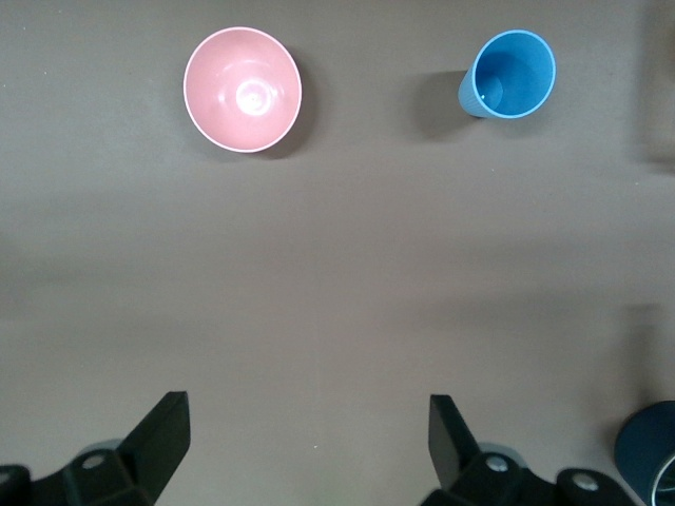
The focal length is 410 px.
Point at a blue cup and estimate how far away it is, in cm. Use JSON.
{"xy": [509, 79], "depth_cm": 47.9}
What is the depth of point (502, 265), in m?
0.552
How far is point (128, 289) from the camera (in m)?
0.571
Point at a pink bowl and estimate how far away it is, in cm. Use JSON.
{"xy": [243, 89], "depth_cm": 50.2}
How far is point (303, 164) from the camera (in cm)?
53.1
